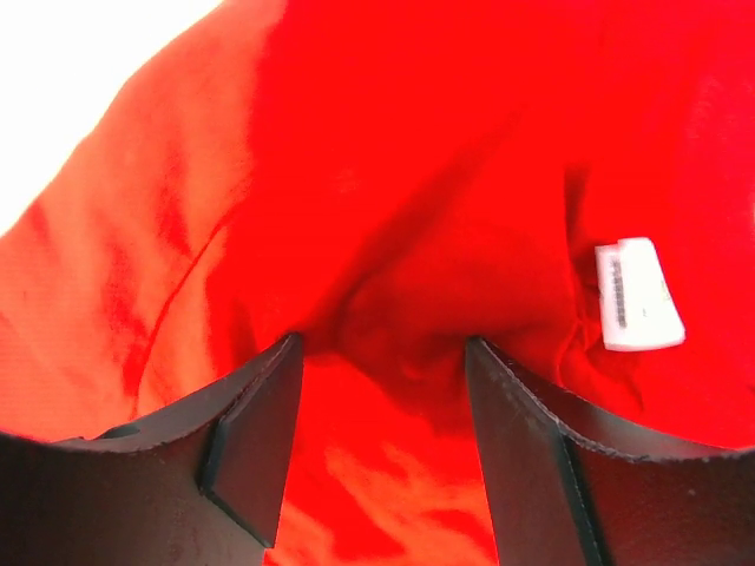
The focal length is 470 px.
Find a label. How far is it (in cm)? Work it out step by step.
Pixel: (641, 318)
Edges: (633, 238), (645, 349)
Apparent size = √((645 - 633)² + (349 - 238)²) = 112 px
True size ≈ 3.0 cm
Distance from the camera = focal length × true size / apparent size = 470 × 3.0 / 112 = 12.6 cm
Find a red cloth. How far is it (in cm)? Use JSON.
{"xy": [389, 179], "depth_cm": 12.5}
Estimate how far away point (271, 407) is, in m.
0.109
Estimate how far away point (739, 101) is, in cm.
10.7
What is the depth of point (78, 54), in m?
0.138
